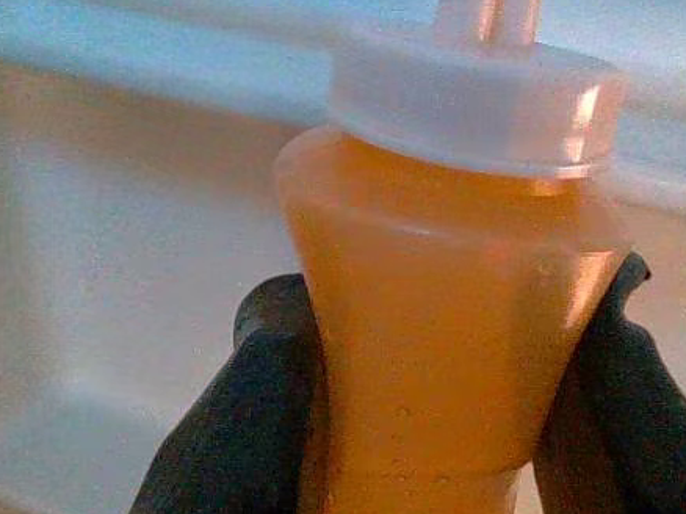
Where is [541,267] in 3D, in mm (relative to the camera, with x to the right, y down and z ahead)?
(20, 1, 62)

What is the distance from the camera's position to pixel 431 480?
0.08 meters

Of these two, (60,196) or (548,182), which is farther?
(60,196)

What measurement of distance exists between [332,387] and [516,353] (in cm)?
2.3

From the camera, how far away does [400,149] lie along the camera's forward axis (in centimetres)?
6.4

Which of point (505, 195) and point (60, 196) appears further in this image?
point (60, 196)

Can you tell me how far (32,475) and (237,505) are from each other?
252 millimetres

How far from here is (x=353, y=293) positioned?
2.68 inches

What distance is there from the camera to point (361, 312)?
68 mm

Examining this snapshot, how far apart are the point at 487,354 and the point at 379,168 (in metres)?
0.02

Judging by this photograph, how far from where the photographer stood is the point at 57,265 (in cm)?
25.9

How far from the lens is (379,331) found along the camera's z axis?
6.8cm

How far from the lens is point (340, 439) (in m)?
0.08

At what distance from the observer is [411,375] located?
70mm

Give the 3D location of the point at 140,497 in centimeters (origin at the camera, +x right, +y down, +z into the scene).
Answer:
(-1.9, 2.3, 6.0)

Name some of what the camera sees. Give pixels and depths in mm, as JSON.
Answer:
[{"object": "orange bottle", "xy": [442, 265], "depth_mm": 62}]

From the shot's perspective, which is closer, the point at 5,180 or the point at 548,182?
the point at 548,182
